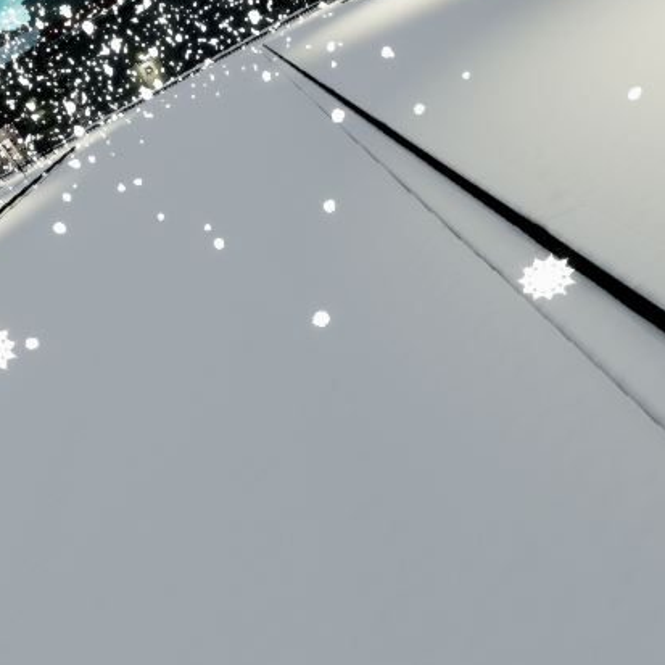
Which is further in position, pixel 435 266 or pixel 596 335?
pixel 435 266

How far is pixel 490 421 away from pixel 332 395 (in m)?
1.26

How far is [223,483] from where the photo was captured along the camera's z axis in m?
3.63

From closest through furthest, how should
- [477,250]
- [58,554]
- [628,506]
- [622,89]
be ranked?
[628,506]
[58,554]
[477,250]
[622,89]

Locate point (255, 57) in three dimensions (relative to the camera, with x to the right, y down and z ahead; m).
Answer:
(-5.06, -17.08, 34.48)

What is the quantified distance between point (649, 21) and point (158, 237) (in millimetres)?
8042

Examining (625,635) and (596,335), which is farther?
(596,335)

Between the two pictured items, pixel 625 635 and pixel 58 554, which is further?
pixel 58 554

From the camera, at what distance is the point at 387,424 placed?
140 inches

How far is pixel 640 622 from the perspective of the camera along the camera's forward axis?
209cm

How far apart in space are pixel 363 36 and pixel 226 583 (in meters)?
18.9

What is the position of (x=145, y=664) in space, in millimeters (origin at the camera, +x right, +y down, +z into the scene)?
(-1067, 1896, 2665)

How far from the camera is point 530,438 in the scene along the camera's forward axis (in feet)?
9.94

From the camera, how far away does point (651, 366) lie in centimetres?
306

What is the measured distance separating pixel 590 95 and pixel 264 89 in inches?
648

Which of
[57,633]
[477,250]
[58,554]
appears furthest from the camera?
[477,250]

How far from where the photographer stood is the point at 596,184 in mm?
4574

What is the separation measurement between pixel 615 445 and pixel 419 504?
42.4 inches

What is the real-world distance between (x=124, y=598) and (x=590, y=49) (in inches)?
331

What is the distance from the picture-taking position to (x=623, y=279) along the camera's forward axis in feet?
11.4

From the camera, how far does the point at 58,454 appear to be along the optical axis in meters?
4.85

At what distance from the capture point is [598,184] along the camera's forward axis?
4.57 meters

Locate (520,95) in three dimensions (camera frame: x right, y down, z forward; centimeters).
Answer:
(234, -292, 712)
